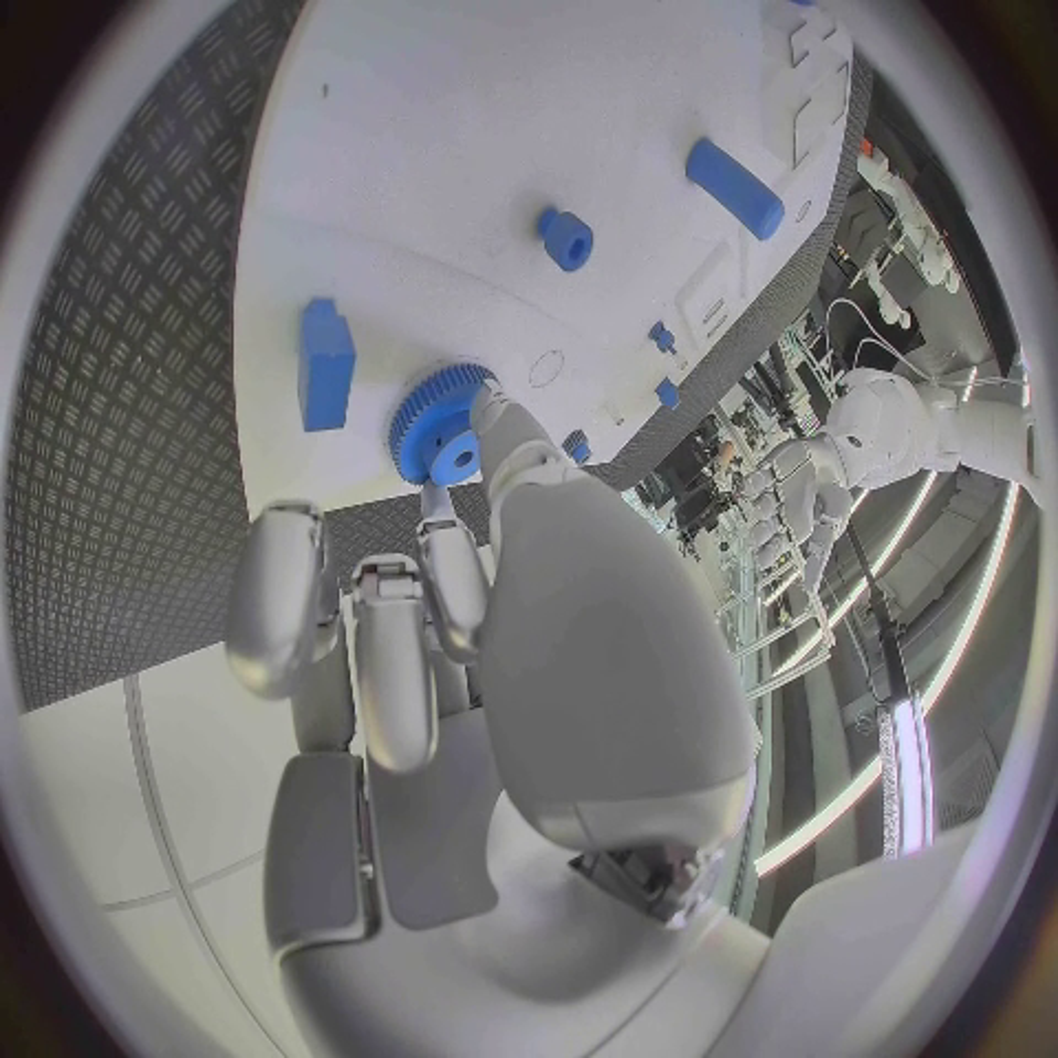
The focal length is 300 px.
The span of the blue block at (325, 351) along its longest direction is 31 mm.
Of the two, the blue gear at (430, 435) and the blue block at (325, 351), the farther is the blue gear.
The blue block at (325, 351) and the blue gear at (430, 435) sit about 71 mm from each other.
